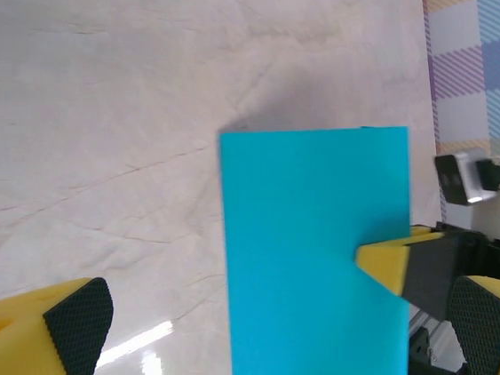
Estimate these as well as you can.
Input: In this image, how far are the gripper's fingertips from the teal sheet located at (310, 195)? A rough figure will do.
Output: 16 cm
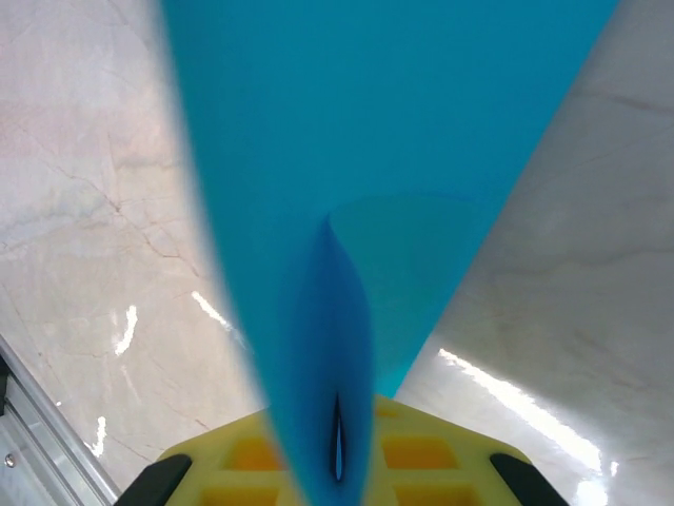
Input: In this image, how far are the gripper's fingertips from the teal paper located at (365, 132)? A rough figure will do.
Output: 7 cm
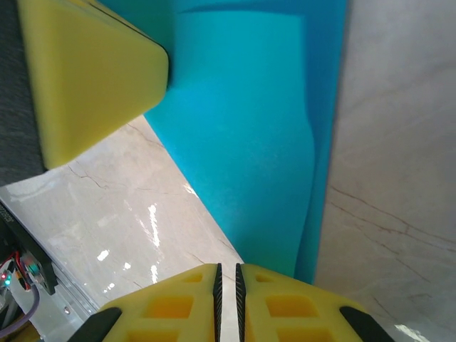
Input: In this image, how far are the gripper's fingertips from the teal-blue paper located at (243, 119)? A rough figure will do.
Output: 5 cm
